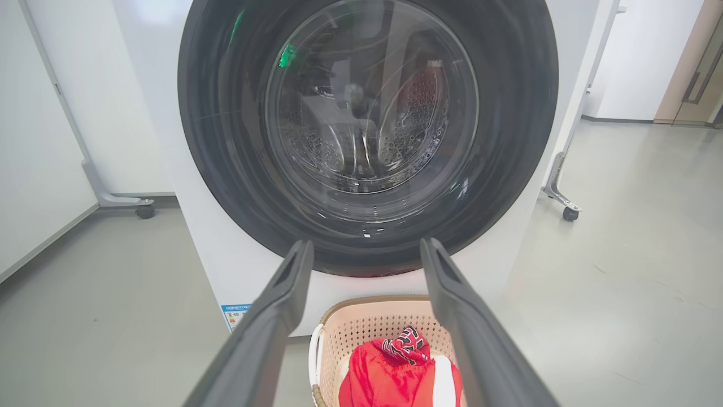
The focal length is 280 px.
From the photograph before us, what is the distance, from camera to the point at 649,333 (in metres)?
0.639

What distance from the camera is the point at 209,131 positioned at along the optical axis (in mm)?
347

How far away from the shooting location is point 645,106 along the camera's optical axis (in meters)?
2.590

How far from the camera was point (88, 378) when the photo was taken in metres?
0.505

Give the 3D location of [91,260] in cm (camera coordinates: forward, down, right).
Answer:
(80.6, 13.1, -83.4)

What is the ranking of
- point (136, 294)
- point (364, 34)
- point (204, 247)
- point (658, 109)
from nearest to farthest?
point (364, 34) < point (204, 247) < point (136, 294) < point (658, 109)

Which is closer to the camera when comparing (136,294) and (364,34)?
(364,34)

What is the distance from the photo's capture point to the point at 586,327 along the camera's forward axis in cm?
66.1

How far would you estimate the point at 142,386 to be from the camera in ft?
1.647

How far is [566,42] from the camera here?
0.366 metres

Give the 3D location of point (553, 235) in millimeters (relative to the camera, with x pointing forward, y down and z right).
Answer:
(1017, 67, 708)

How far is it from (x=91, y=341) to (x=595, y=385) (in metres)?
1.069

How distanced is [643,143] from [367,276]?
311.3 cm

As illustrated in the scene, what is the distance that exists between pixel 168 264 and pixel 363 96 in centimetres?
78.2

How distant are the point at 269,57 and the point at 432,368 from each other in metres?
0.511

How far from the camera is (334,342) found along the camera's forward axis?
0.528 metres

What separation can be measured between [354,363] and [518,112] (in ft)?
1.530

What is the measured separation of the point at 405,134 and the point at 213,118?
273 mm

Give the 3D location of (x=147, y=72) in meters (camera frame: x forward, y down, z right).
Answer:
(0.338, -0.185, -0.275)

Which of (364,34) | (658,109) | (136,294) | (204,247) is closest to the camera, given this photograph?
(364,34)

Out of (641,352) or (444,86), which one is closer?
(444,86)

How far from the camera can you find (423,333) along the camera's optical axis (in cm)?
57.7
